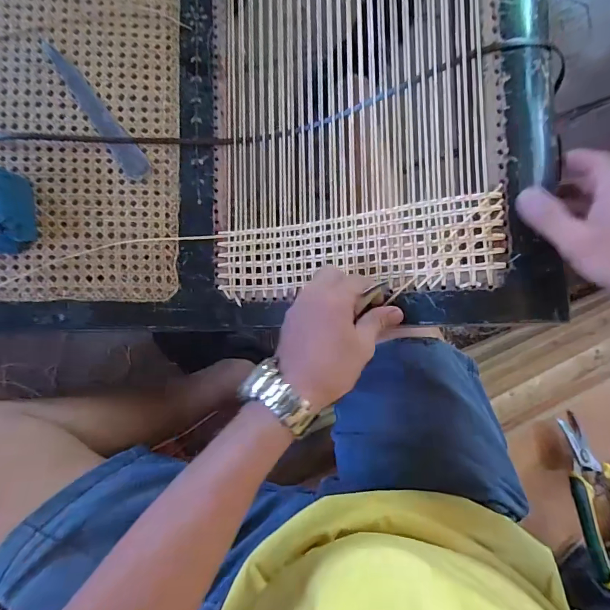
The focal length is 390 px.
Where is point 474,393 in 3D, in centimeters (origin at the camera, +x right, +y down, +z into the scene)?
(21.0, 11.0, 48.4)

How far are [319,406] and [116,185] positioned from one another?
0.35m

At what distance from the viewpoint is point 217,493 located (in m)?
0.28

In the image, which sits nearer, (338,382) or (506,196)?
(338,382)

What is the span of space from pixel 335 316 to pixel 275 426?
0.10 m

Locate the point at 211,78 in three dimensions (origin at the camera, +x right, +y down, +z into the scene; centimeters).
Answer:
(-11.2, -27.0, 47.6)

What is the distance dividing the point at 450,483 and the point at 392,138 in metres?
0.36

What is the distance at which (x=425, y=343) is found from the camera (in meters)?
0.49

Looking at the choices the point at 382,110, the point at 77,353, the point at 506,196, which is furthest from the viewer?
the point at 77,353

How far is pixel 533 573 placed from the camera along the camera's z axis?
0.34 metres

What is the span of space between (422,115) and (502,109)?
2.73 inches

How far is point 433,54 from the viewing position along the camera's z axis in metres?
0.38

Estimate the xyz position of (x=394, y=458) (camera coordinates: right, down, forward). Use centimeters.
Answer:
(10.0, 17.1, 43.4)

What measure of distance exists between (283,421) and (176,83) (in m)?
0.42

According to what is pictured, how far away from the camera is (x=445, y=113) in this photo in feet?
1.21

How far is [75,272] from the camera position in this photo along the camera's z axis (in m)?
0.44

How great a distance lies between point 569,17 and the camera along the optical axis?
91.7 cm

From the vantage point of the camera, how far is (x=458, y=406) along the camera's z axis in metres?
0.45

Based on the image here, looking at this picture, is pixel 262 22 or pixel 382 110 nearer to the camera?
pixel 382 110

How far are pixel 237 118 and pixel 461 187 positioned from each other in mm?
275

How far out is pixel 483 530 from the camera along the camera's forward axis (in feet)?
1.12

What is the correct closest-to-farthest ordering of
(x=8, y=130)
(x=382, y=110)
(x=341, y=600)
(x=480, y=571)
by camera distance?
(x=341, y=600)
(x=480, y=571)
(x=382, y=110)
(x=8, y=130)

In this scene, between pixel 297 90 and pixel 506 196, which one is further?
pixel 297 90
